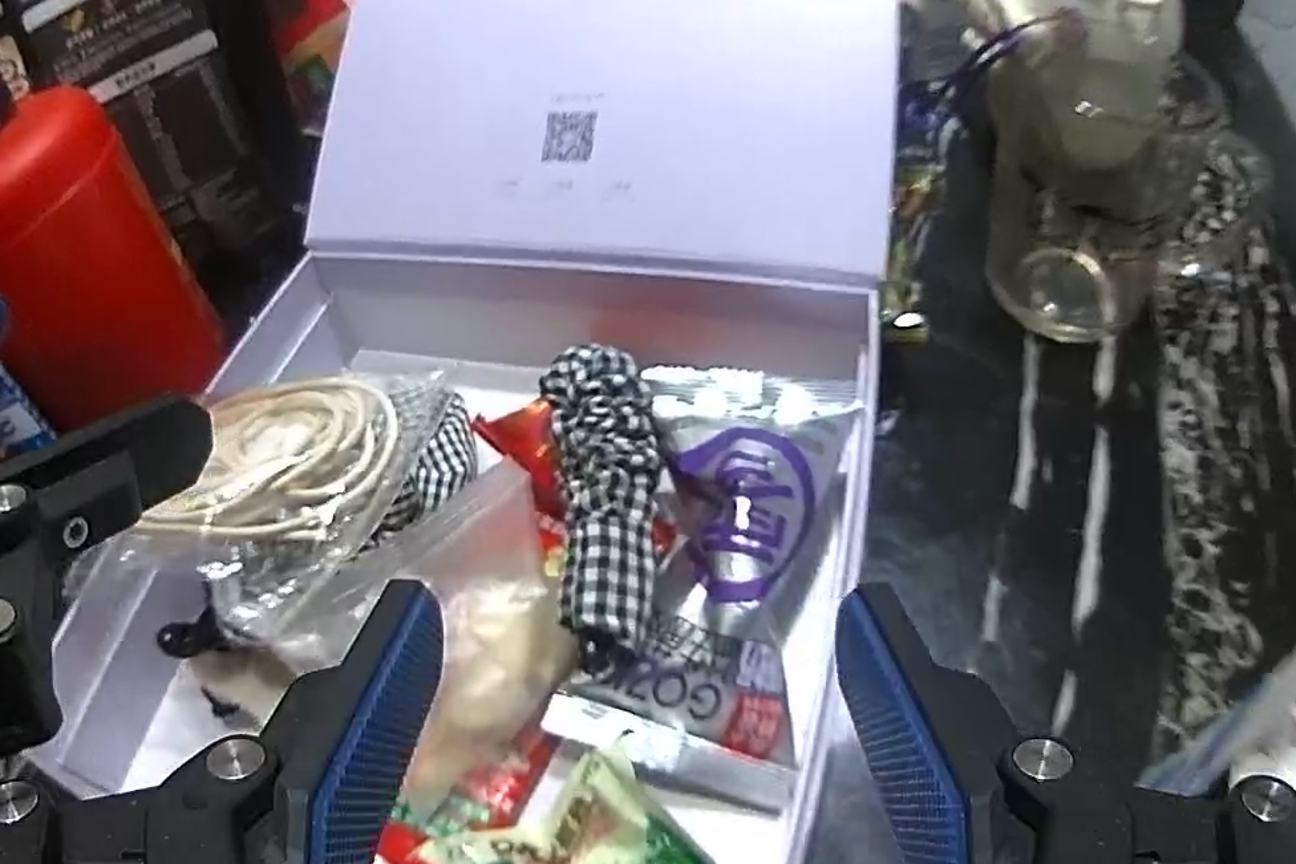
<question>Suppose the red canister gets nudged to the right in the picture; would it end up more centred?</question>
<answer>yes</answer>
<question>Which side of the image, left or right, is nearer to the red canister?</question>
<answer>left</answer>
